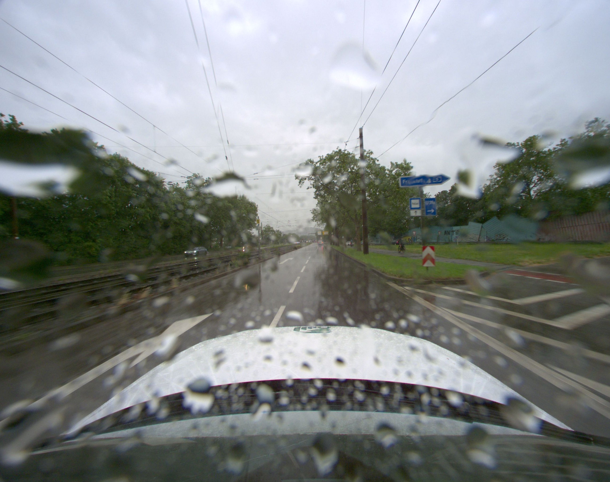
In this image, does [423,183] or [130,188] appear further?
[130,188]

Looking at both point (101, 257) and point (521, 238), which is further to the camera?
point (521, 238)

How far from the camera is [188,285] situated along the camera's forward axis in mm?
7704

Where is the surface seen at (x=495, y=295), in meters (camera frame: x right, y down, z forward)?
(4.87, 1.44, 5.97)

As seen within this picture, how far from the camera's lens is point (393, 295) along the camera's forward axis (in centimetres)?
870

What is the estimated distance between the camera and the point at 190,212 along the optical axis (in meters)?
47.5

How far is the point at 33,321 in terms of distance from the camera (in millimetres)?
4729

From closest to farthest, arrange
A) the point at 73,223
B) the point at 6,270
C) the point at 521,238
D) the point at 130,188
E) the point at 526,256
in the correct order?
the point at 526,256 < the point at 6,270 < the point at 73,223 < the point at 130,188 < the point at 521,238

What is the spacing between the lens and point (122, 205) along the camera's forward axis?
32.6m

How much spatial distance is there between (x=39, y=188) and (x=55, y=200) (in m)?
1.79

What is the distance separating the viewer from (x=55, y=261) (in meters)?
23.2

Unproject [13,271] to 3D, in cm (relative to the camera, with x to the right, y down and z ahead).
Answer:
(-2531, 269, 1954)

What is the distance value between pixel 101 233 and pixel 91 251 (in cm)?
336

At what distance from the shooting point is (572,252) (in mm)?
15927

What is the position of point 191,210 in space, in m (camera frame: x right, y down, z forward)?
(-24.82, -6.07, 48.22)

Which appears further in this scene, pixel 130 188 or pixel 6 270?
pixel 130 188

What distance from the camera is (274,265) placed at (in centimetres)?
1901

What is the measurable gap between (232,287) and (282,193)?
47.1 feet

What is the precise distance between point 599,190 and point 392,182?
3968cm

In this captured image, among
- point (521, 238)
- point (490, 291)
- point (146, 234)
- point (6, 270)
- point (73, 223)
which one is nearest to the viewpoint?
point (490, 291)

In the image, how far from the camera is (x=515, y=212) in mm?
43278

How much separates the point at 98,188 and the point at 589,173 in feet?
230

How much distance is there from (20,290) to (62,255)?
20815 mm
